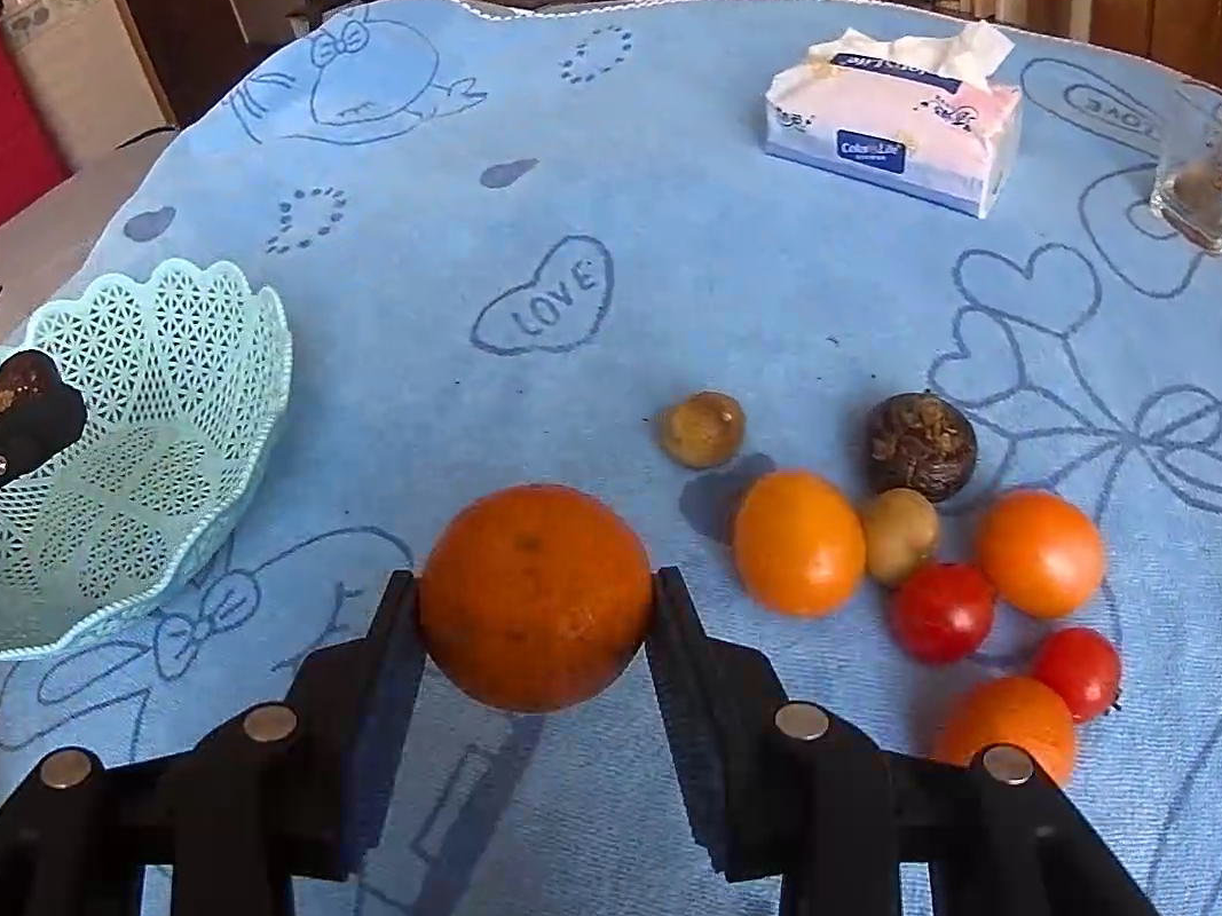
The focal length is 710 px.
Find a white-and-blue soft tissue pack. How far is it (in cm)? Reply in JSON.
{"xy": [898, 124], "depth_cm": 28.7}
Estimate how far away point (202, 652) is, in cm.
21.9
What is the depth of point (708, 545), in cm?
21.4
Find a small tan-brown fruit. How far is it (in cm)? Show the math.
Location: (700, 429)
Endpoints: (665, 452), (742, 409)
Apparent span = √((742 − 665)² + (452 − 409)²) = 88 px
True span ≈ 2.9 cm
Distance = focal length × true span / apparent span = 710 × 2.9 / 88 = 23.4 cm
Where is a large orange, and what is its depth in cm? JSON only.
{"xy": [537, 599], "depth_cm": 10.1}
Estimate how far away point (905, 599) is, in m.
0.169
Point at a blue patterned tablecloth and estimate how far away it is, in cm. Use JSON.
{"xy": [772, 295], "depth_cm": 28.2}
